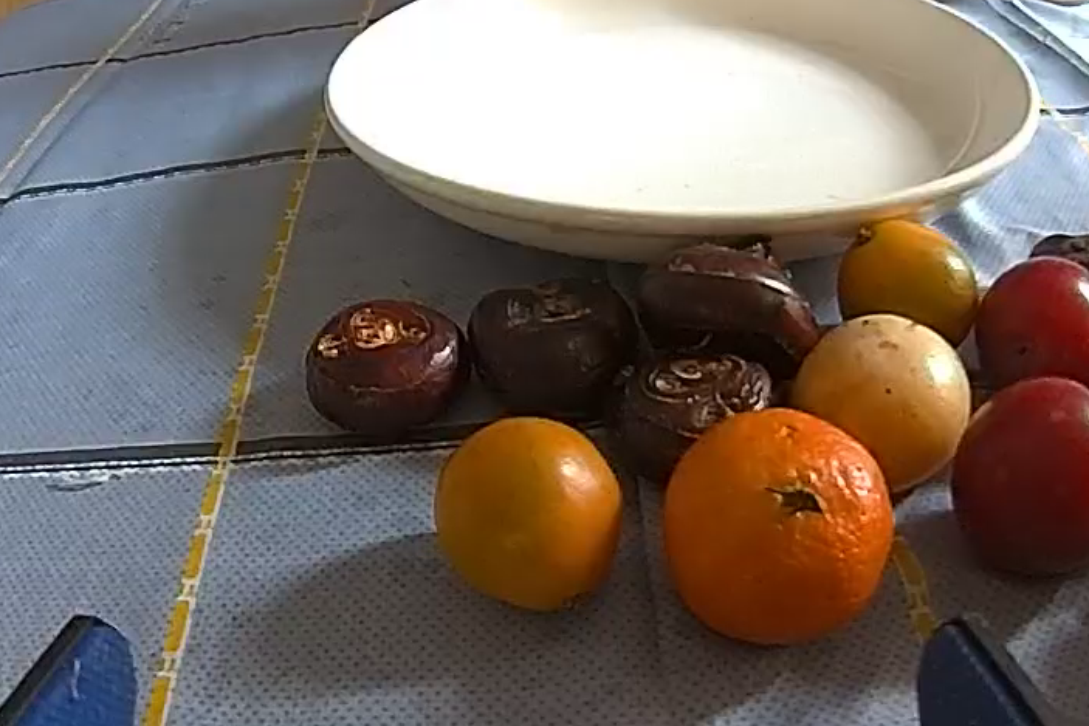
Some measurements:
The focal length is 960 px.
Q: Rejecting the object shown higher in the frame, which of the pale yellow fruit at (885, 380) or the round orange fruit at (781, 527) would be chosen?
[A] the pale yellow fruit
[B] the round orange fruit
A: [B] the round orange fruit
Q: Pulling a blind down over this picture from the top, which disappears first: the round orange fruit at (781, 527) or the pale yellow fruit at (885, 380)?
[A] the round orange fruit
[B] the pale yellow fruit
A: [B] the pale yellow fruit
